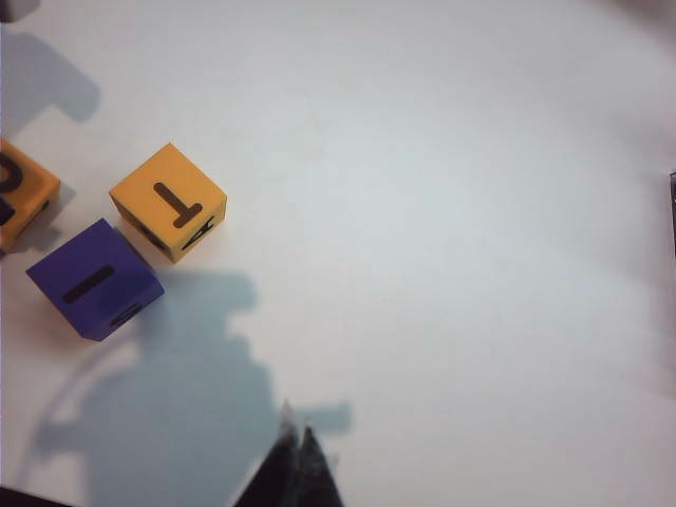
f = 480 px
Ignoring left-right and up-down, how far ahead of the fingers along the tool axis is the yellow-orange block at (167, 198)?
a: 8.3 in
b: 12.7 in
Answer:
a
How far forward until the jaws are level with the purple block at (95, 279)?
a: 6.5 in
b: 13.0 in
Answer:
a
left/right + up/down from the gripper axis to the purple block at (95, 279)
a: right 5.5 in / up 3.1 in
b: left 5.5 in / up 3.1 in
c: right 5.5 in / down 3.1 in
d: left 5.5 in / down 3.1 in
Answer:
d
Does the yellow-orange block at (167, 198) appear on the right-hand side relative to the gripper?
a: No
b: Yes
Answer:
a
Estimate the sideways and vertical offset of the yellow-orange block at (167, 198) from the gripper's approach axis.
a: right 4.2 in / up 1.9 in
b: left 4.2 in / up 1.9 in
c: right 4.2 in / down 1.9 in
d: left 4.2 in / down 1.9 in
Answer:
d
